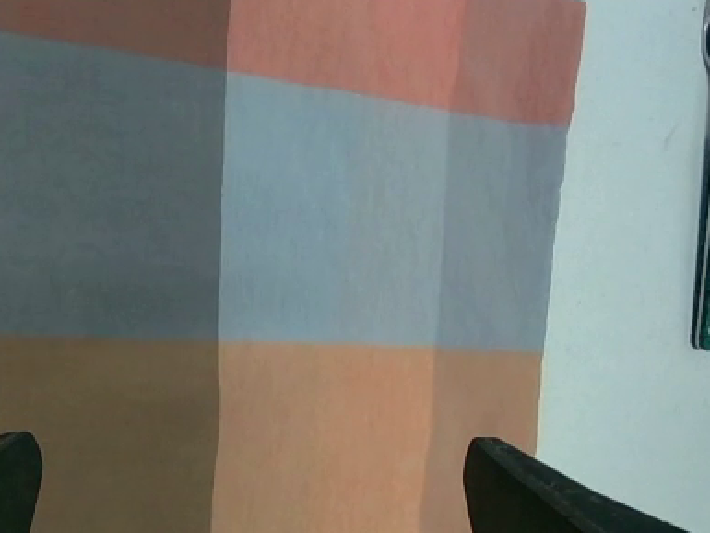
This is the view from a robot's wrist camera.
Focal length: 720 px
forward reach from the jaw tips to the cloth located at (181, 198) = 140 millimeters
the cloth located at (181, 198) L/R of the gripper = left
